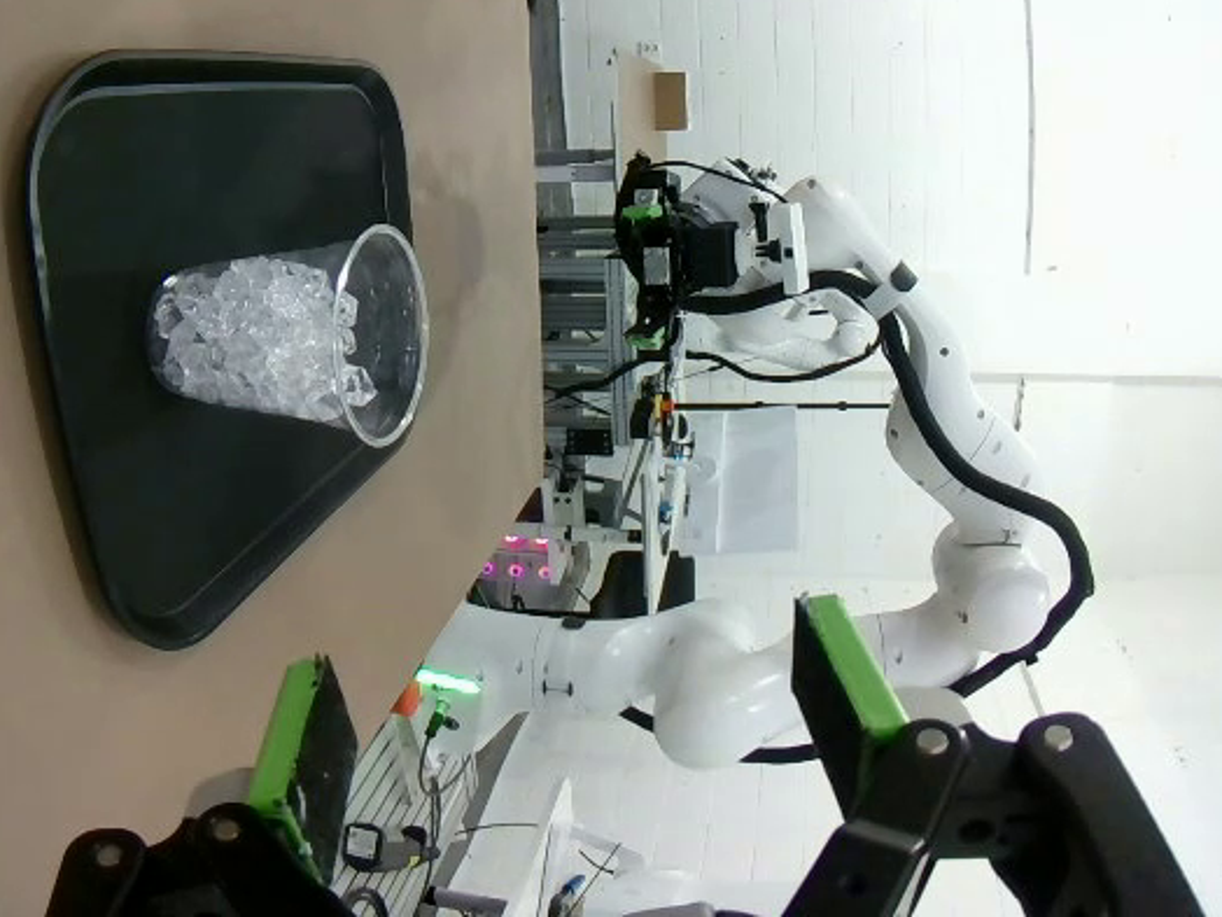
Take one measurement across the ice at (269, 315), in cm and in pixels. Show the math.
True span ≈ 6.4 cm
Edges: (254, 407), (280, 258)
Apparent span = √((280 − 254)² + (407 − 258)²) = 151 px
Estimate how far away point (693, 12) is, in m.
3.472
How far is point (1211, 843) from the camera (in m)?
1.900
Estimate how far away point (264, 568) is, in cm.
43.3
